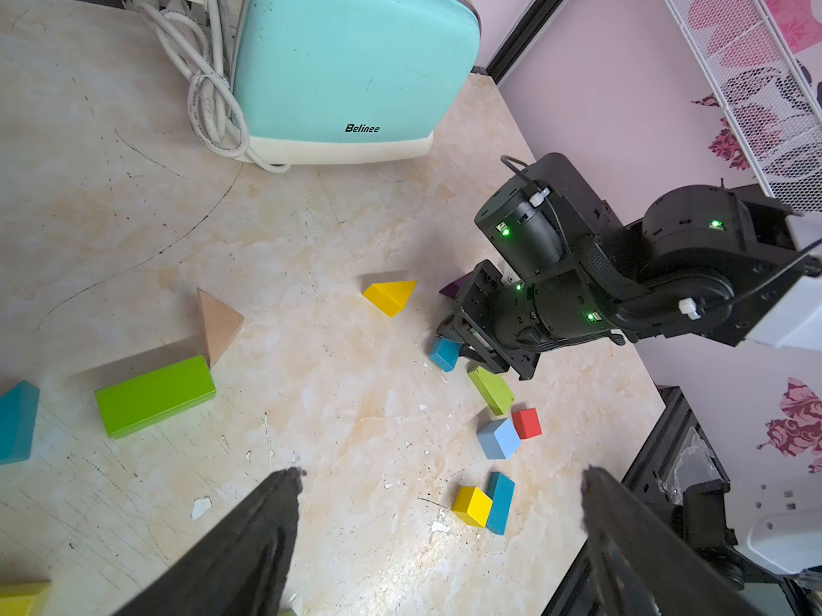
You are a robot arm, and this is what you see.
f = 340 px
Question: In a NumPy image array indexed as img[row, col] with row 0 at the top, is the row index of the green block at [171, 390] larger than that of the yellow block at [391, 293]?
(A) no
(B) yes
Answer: B

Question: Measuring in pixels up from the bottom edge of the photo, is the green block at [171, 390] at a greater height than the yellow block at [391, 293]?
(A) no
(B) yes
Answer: A

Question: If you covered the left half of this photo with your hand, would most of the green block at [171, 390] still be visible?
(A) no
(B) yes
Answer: A

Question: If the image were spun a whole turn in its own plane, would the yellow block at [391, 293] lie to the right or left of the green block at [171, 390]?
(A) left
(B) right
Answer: B

